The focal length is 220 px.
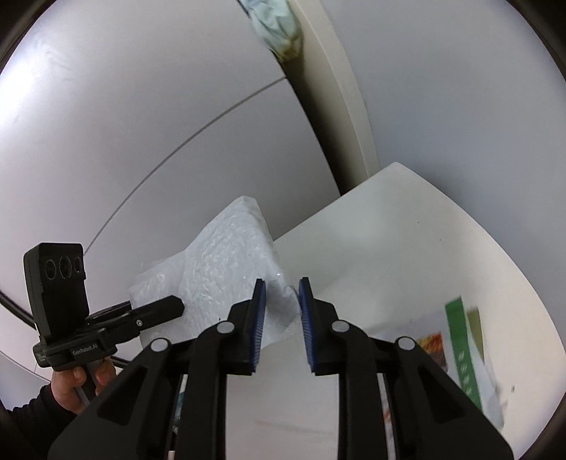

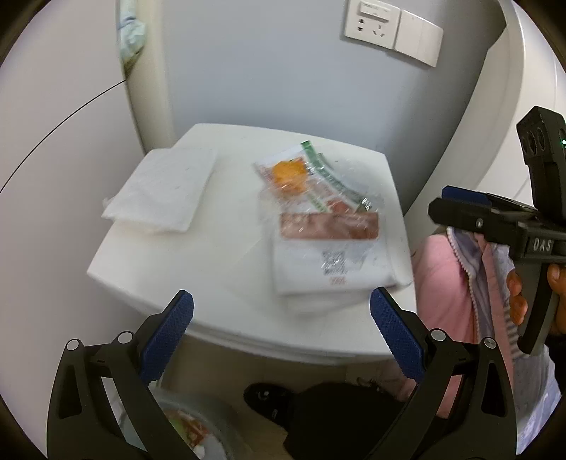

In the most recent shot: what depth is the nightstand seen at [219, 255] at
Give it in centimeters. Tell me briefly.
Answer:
About 21.8cm.
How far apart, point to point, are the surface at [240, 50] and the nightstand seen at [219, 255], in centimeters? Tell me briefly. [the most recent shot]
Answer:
I get 35.0cm.
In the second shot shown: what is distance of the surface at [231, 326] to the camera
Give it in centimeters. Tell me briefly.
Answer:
Close to 17.4cm.
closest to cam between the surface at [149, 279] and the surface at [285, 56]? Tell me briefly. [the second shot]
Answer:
Closer: the surface at [149, 279]
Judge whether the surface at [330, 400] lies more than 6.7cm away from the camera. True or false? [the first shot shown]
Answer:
true
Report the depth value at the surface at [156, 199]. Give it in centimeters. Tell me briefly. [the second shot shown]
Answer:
I'd say 23.2cm.
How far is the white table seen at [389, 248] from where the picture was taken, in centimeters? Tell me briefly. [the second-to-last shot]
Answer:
The depth is 19.9cm.
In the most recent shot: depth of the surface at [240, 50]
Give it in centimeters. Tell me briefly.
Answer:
The depth is 28.1cm.
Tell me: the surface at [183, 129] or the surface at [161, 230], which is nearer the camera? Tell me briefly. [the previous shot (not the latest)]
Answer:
The surface at [183, 129], by the look of it.
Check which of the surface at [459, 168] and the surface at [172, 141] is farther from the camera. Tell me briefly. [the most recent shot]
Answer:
The surface at [172, 141], I'd say.
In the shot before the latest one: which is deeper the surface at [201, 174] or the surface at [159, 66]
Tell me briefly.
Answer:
The surface at [201, 174] sits farther back.
